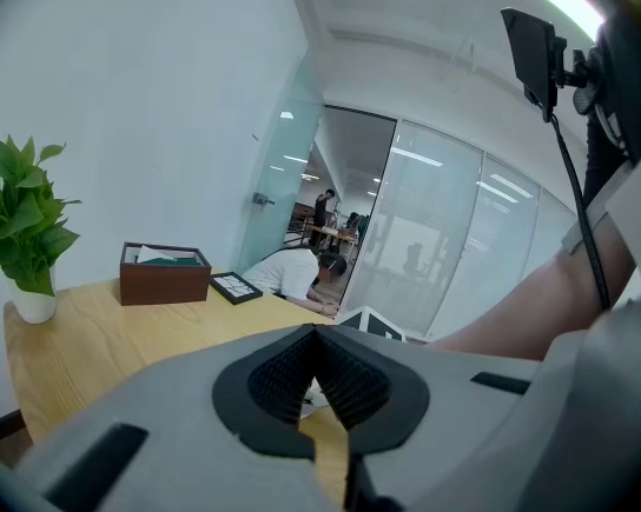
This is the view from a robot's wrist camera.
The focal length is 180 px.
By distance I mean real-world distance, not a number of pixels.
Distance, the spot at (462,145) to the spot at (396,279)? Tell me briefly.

Somewhere around 5.7 feet.

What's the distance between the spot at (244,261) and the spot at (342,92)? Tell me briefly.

~7.0 feet

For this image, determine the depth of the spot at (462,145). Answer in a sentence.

It's about 4.9 feet away.

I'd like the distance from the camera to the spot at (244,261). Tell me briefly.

4.3 feet, roughly.

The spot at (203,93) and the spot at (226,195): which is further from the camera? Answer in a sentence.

The spot at (226,195) is further.

